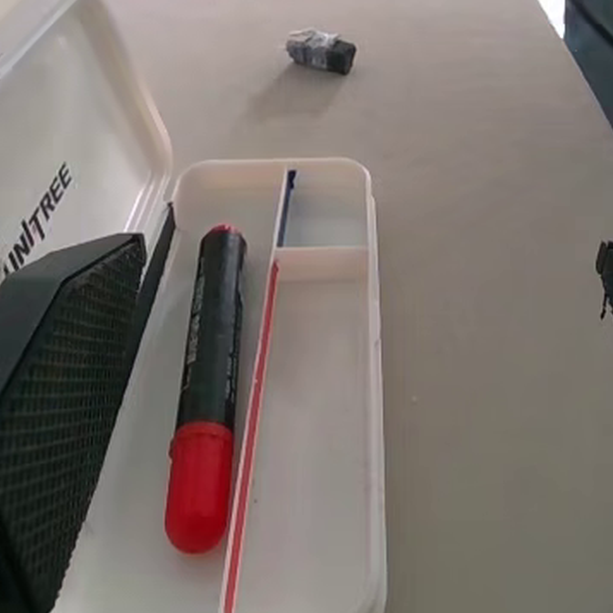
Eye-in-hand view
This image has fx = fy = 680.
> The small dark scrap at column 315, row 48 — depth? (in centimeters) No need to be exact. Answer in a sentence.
The z-distance from the camera to the small dark scrap at column 315, row 48 is 38 cm.
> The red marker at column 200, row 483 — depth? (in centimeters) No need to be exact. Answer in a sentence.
The red marker at column 200, row 483 appears at a camera distance of 18 cm.
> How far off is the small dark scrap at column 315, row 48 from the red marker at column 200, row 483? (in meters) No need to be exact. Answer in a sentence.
As the crow flies, the red marker at column 200, row 483 to the small dark scrap at column 315, row 48 is 0.26 m.
